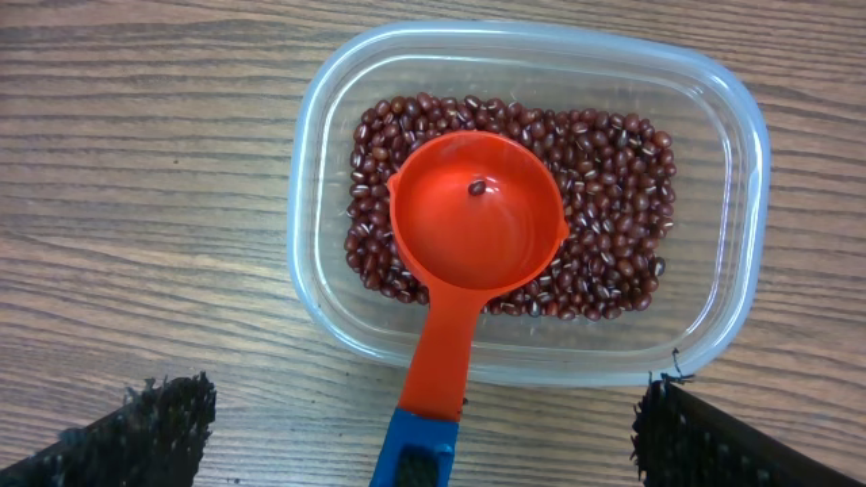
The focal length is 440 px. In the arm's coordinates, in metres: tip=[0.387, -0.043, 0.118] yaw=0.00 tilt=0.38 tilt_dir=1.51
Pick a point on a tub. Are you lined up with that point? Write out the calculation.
Tub: pixel (318, 135)
Spot straight below the gripper: (425, 341)
Gap right in the picture ≈ -0.036 m
Gap up in the picture ≈ 0.068 m
Picture right, in the arm's axes = (cos(yaw), sin(yaw)) = (cos(0.00), sin(0.00)) = (1.000, 0.000)
Picture up, in the arm's axes = (-sin(yaw), cos(yaw)) = (0.000, 1.000)
Move = gap right × picture right + gap up × picture up = -0.036 × (1.000, 0.000) + 0.068 × (0.000, 1.000) = (-0.036, 0.068) m
New position = tip + move = (0.387, -0.043) + (-0.036, 0.068) = (0.351, 0.025) m
Distance to move = √((-0.036)² + 0.068²) = 0.077 m
Lined up (within 0.02 m)? 0.077 ≥ 0.02, so no
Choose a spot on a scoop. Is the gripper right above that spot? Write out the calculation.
Scoop: pixel (472, 222)
Spot straight below the gripper: (425, 341)
Gap right in the picture ≈ 0.018 m
Gap up in the picture ≈ 0.039 m
Picture right, in the arm's axes = (cos(yaw), sin(yaw)) = (cos(0.00), sin(0.00)) = (1.000, 0.000)
Picture up, in the arm's axes = (-sin(yaw), cos(yaw)) = (0.000, 1.000)
Move = gap right × picture right + gap up × picture up = 0.018 × (1.000, 0.000) + 0.039 × (0.000, 1.000) = (0.018, 0.039) m
New position = tip + move = (0.387, -0.043) + (0.018, 0.039) = (0.405, -0.004) m
Distance to move = √(0.018² + 0.039²) = 0.043 m
Lined up (within 0.02 m)? 0.043 ≥ 0.02, so no
